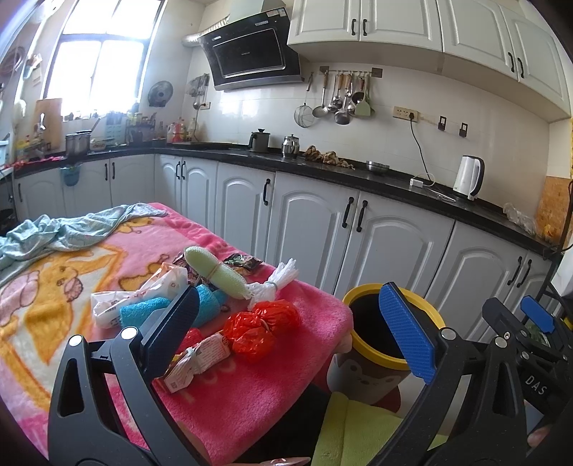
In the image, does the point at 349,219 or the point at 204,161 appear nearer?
the point at 349,219

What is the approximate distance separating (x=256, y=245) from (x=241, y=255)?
0.69 metres

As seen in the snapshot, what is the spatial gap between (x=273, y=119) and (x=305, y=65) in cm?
49.4

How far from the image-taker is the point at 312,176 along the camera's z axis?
89.6 centimetres

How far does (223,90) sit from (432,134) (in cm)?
179.3

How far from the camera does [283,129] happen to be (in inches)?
60.20

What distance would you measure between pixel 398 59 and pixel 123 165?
205.1 centimetres

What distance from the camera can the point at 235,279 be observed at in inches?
13.00

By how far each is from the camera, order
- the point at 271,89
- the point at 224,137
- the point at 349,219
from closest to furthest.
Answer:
the point at 349,219, the point at 271,89, the point at 224,137

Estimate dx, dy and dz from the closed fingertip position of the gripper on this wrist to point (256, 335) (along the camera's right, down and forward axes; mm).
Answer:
(-35, 93, 109)

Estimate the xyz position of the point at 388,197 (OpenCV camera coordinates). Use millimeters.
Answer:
(380, -114, 758)

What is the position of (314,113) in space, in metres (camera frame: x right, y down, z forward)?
(0.191, -0.778, 1.354)

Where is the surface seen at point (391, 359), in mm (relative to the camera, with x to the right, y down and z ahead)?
(187, 235, 311)

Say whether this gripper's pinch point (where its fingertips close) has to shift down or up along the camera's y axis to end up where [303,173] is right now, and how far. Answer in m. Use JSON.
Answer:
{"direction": "up", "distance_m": 0.266}

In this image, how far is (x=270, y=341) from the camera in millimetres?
242

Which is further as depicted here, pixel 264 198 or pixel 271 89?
pixel 271 89

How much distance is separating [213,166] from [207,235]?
78.1 cm

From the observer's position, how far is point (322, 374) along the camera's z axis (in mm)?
541

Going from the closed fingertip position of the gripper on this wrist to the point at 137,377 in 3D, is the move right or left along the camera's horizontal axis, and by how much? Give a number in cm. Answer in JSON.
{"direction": "left", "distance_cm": 4.6}

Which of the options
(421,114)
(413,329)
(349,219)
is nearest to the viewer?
(413,329)

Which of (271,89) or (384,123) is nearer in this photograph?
(384,123)

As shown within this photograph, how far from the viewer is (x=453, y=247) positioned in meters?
0.66

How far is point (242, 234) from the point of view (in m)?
1.21

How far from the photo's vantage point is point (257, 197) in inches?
42.93

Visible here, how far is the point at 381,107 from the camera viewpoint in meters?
1.14

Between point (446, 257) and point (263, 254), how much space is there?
34.78 inches

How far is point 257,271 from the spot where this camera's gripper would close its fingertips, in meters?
0.33
